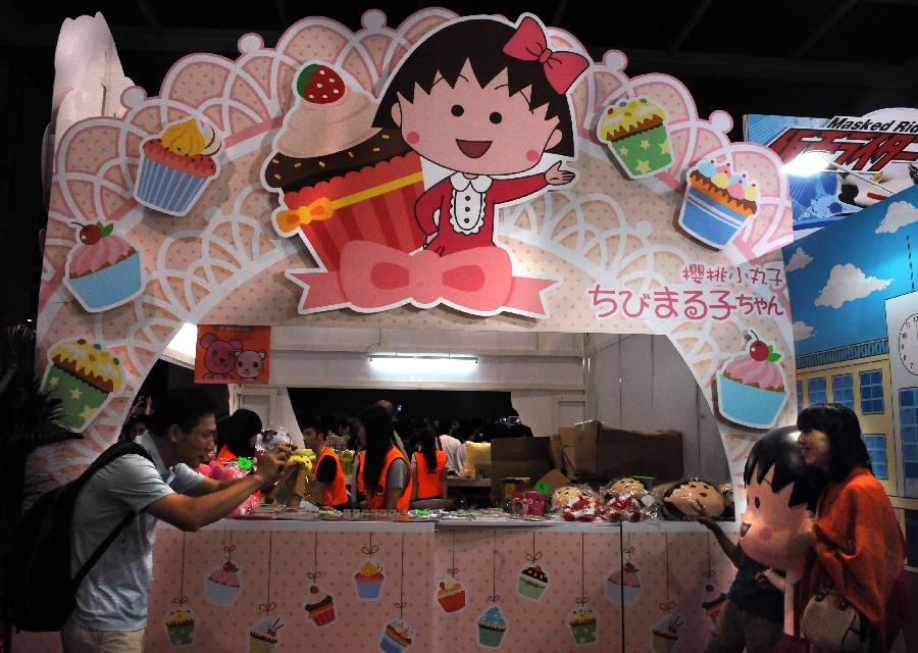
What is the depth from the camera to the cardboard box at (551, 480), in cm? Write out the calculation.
Edges: (533, 488), (564, 475)
Real size across the line of sight: about 23.8 cm
Apparent size = sqrt((564 - 533)^2 + (488 - 475)^2) = 34 px
Focal length: about 790 px
Depth = focal length * real size / apparent size = 790 * 23.8 / 34 = 553.0 cm
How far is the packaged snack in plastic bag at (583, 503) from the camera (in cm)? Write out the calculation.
Edges: (560, 510), (601, 510)
Real size across the line of sight: about 24.1 cm
Apparent size = 601 - 560 = 41 px
Depth = focal length * real size / apparent size = 790 * 24.1 / 41 = 464.4 cm
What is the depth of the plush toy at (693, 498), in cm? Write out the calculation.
Edges: (662, 500), (725, 498)
Real size across the line of sight: about 37.2 cm
Apparent size = sqrt((725 - 662)^2 + (500 - 498)^2) = 63 px
Depth = focal length * real size / apparent size = 790 * 37.2 / 63 = 466.5 cm
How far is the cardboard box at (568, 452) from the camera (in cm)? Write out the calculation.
Edges: (567, 427), (569, 478)
Real size across the line of sight: about 36.6 cm
Apparent size = sqrt((569 - 567)^2 + (478 - 427)^2) = 51 px
Depth = focal length * real size / apparent size = 790 * 36.6 / 51 = 566.9 cm
